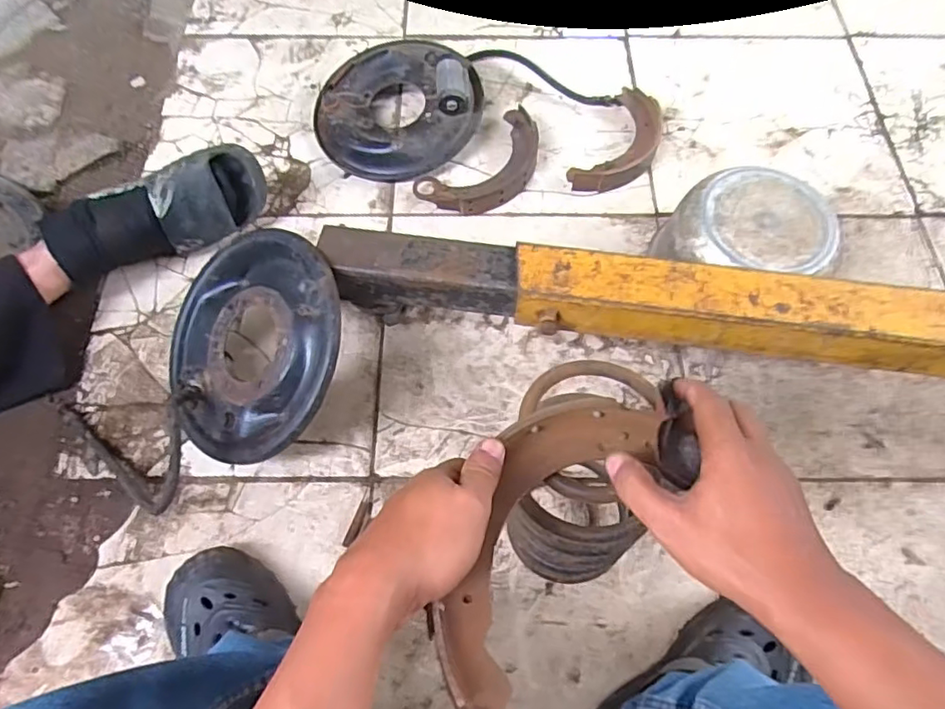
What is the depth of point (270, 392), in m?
0.683
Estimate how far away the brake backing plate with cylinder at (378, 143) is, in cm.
93.1
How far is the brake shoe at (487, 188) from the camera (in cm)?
91.1
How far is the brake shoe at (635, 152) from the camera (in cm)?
93.2
